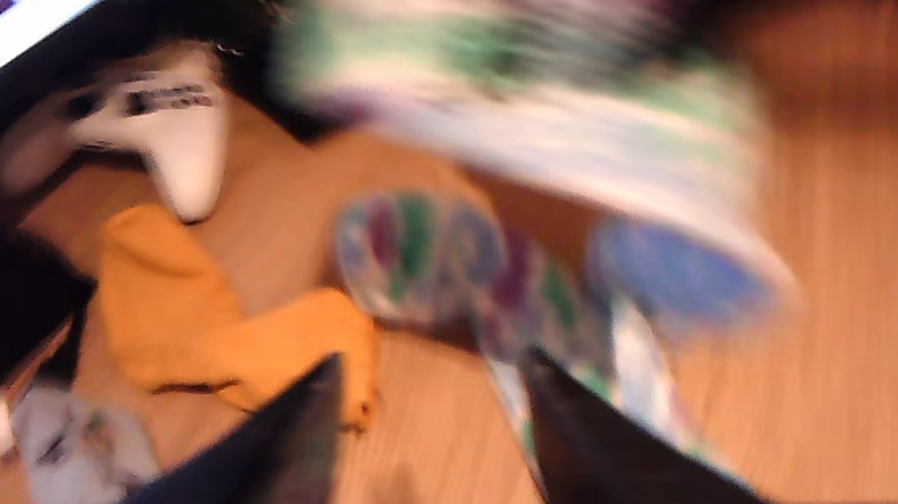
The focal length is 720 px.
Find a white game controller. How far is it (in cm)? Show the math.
Location: (159, 105)
Endpoints: (34, 106), (226, 137)
Apparent span = √((226 − 34)² + (137 − 106)²) = 194 px
Physical span ≈ 13.7 cm
Depth = focal length × physical span ÷ apparent span = 720 × 13.7 ÷ 194 = 50.8 cm
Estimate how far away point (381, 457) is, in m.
0.373
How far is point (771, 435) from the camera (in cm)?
41.4
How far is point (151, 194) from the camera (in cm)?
49.8
